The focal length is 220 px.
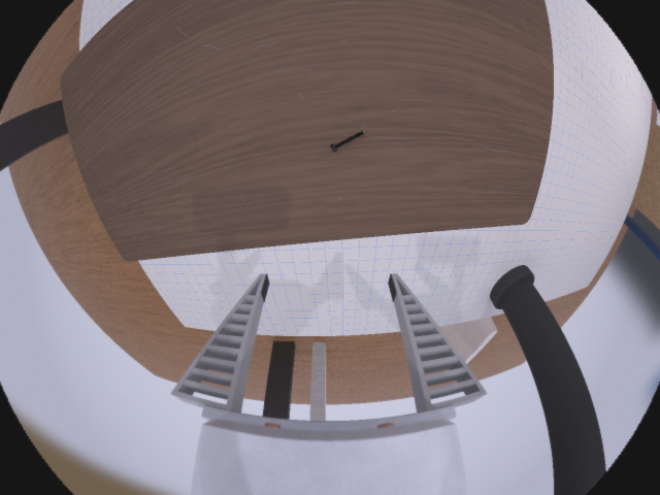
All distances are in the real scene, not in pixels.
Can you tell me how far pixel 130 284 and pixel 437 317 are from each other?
94.26 inches

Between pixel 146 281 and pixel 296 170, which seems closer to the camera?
pixel 296 170

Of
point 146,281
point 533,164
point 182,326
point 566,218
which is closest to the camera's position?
point 533,164

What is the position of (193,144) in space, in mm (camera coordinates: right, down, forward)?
(-128, -96, 165)

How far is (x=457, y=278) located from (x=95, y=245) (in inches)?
98.96

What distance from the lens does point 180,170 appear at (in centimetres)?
18.0

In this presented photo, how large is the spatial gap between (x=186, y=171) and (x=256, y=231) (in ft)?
0.326

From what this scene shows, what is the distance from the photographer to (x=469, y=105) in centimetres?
14.3

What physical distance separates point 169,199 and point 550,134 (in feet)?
1.462

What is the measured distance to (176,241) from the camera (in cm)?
23.3

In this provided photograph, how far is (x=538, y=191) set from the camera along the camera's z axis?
0.614 ft

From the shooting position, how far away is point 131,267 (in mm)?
1354

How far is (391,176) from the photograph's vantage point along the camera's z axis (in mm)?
191

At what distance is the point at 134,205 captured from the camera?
7.80 inches

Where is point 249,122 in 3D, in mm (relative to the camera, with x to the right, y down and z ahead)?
(-69, -106, 158)

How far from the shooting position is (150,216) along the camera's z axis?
0.209 m

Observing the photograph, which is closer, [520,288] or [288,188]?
[288,188]
